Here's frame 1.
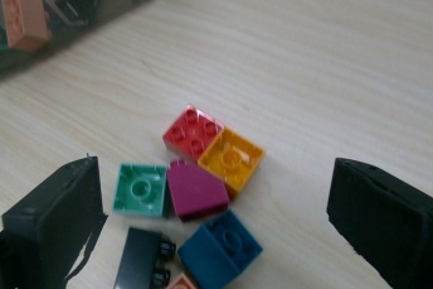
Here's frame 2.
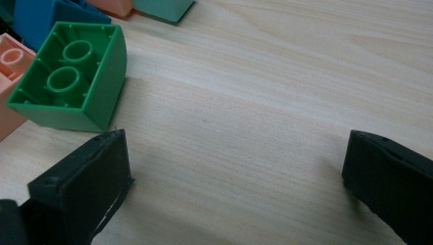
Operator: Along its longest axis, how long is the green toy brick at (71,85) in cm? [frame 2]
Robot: close to 5.2 cm
